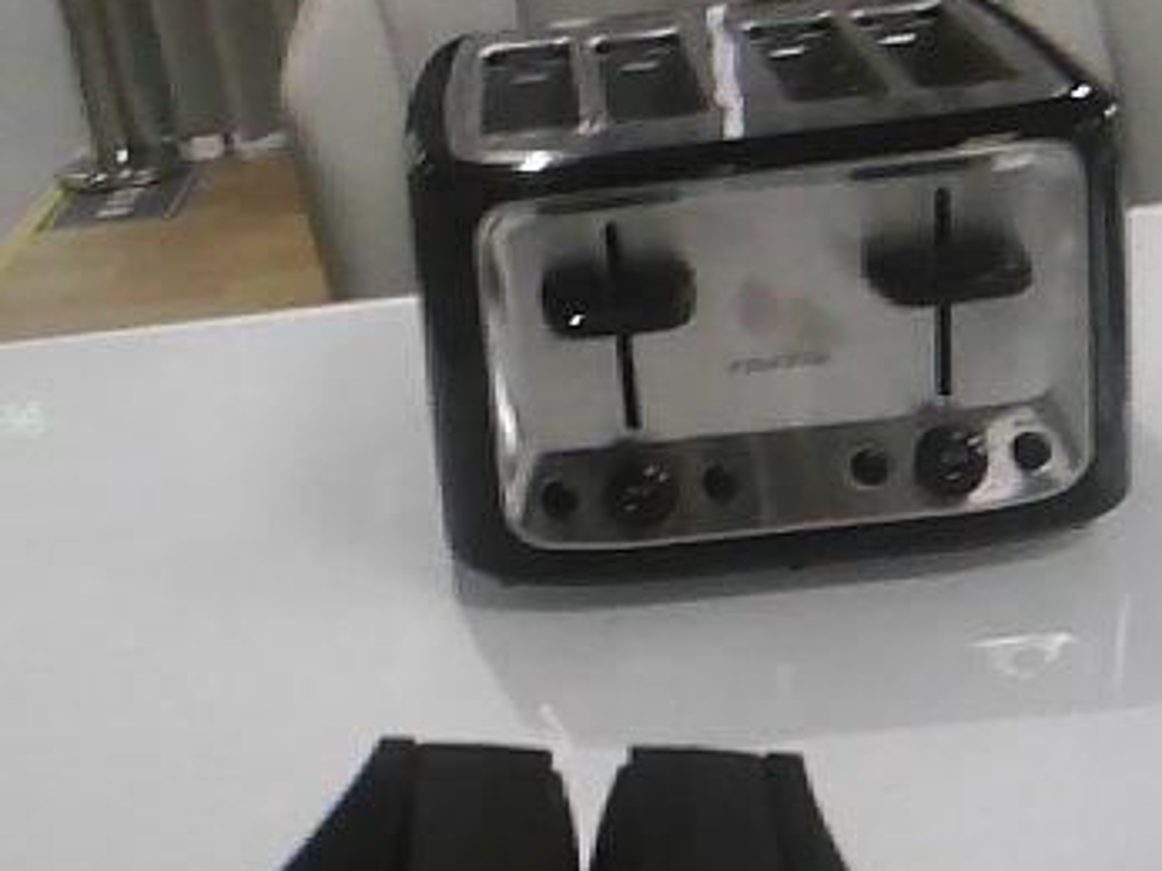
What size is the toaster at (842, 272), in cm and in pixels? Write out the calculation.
Physical size ≈ 24.5 cm
Edge pixels: (422, 315), (1118, 245)
Apparent size = sqrt((1118 - 422)^2 + (315 - 245)^2) = 700 px
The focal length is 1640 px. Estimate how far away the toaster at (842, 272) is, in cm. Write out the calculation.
Depth = focal length * physical size / apparent size = 1640 * 24.5 / 700 = 57.4 cm
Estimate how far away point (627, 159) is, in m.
0.560
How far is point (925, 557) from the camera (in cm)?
63.4
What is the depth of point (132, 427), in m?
0.821
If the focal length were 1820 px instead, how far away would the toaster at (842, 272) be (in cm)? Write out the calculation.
Depth = focal length * physical size / apparent size = 1820 * 24.5 / 700 = 63.7 cm
